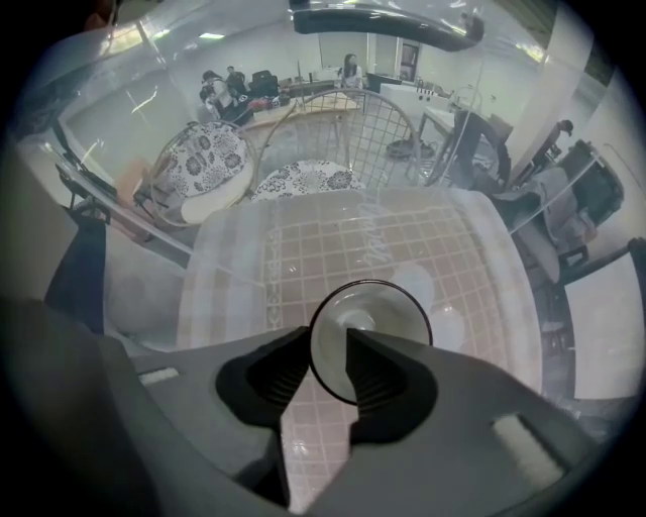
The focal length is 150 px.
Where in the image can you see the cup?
(382, 311)

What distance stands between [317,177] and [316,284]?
0.469 m

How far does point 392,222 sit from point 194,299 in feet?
1.127

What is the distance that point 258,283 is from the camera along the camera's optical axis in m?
0.202

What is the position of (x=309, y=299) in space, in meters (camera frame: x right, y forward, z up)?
(-0.023, 0.189, -0.060)

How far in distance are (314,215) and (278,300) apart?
0.141 metres

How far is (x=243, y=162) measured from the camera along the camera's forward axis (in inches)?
23.97

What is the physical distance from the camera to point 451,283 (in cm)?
18.0

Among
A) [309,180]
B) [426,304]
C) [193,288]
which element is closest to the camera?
[426,304]

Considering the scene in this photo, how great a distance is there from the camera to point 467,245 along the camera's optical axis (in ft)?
0.659

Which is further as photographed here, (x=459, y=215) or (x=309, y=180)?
(x=309, y=180)

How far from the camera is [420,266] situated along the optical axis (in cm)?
19.6

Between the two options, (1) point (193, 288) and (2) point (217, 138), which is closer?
(1) point (193, 288)

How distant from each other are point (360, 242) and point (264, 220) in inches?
6.42

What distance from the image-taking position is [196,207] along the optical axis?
1.798 feet

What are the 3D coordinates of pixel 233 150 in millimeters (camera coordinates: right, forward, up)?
(-456, 588, 494)

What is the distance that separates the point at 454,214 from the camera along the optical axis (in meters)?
0.228

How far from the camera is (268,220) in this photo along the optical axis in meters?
0.245
